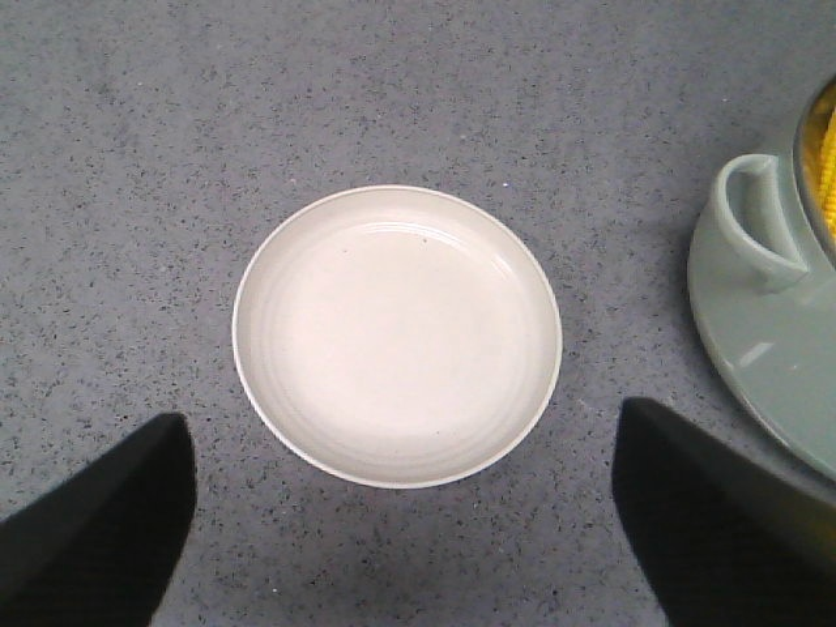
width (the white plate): 191 millimeters
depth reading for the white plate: 406 millimeters
